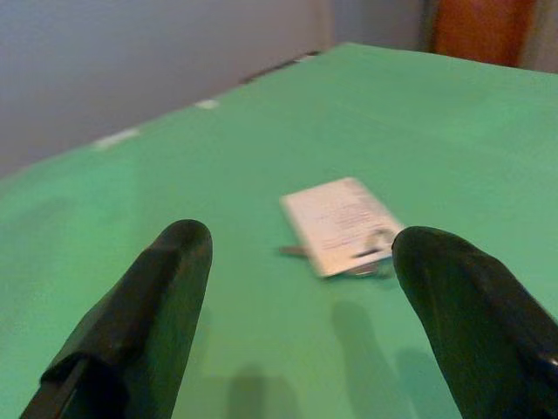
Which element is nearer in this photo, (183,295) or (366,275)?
(183,295)

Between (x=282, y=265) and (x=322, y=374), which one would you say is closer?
(x=322, y=374)

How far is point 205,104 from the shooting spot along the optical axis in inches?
17.40

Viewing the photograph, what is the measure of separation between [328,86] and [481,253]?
36.1cm

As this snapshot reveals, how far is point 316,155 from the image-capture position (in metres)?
0.297

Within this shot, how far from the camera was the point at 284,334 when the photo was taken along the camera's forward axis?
0.178 metres

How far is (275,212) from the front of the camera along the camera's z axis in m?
0.249

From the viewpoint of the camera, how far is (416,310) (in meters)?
0.092

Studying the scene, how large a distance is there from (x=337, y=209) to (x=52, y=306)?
0.192 meters

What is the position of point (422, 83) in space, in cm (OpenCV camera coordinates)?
(14.3, -13.1, 36.5)

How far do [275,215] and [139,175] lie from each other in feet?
0.528

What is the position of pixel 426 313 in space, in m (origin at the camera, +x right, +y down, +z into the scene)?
(0.035, 0.025, 0.086)

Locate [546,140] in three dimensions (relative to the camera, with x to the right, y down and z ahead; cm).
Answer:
(19.1, -5.1, 25.8)

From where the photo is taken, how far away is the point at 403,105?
339 mm

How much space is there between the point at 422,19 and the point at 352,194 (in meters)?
0.810

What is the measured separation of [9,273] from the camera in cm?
25.9

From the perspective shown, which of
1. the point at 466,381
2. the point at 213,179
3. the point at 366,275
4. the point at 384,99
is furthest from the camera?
the point at 384,99

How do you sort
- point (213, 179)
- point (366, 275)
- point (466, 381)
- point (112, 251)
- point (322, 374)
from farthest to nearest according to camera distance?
point (213, 179), point (112, 251), point (366, 275), point (322, 374), point (466, 381)

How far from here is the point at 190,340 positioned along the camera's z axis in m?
0.084

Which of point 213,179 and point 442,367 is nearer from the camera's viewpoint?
point 442,367

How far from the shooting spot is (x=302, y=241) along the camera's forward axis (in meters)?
0.223

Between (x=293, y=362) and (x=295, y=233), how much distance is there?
8.6 cm

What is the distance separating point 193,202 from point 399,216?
15.4cm
